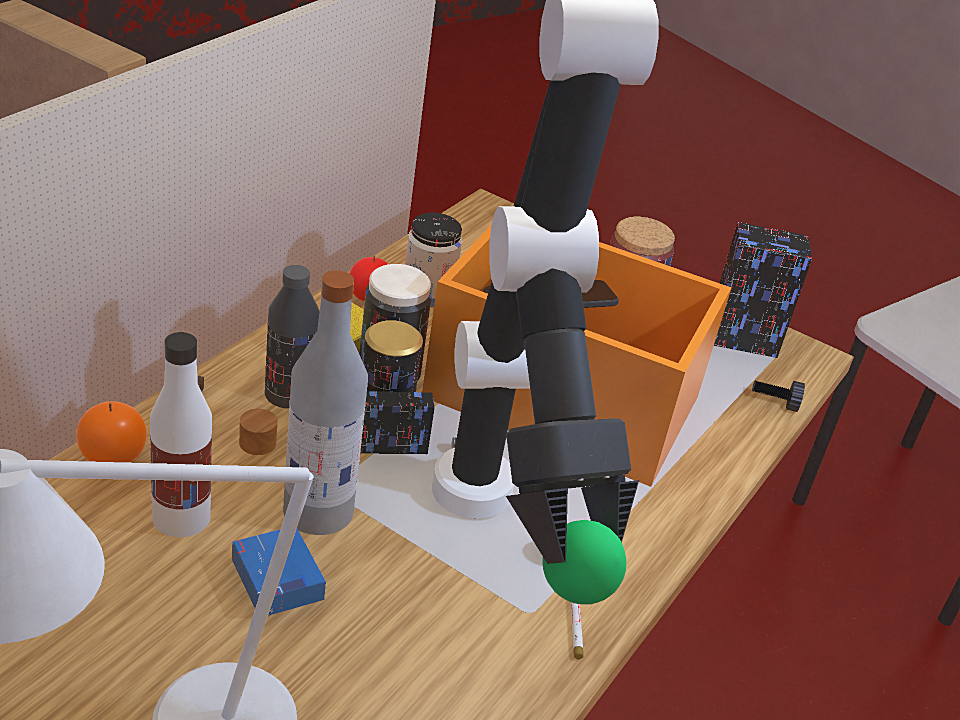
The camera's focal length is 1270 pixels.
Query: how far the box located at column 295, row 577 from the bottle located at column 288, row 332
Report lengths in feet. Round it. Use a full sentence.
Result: Taking depth into account, the box located at column 295, row 577 and the bottle located at column 288, row 332 are 1 foot apart.
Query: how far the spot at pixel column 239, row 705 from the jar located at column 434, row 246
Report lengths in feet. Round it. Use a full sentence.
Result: Taking depth into account, the spot at pixel column 239, row 705 and the jar located at column 434, row 246 are 2 feet apart.
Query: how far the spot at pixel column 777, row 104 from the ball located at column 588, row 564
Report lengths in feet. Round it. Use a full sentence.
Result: Taking depth into account, the spot at pixel column 777, row 104 and the ball located at column 588, row 564 are 12 feet apart.
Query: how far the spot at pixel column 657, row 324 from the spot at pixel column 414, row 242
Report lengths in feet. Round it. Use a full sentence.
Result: Taking depth into account, the spot at pixel column 657, row 324 and the spot at pixel column 414, row 242 are 1 foot apart.
